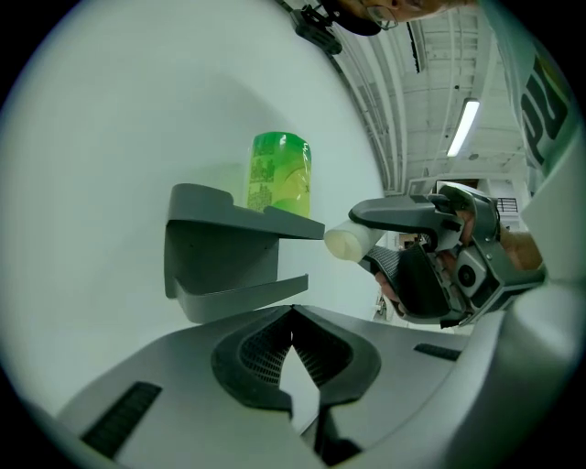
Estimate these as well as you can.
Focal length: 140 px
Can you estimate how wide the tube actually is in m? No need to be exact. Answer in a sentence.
It's about 0.05 m across.
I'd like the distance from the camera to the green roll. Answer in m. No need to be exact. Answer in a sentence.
That's 0.13 m.
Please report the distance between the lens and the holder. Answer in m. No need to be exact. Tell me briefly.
Depth: 0.17 m.
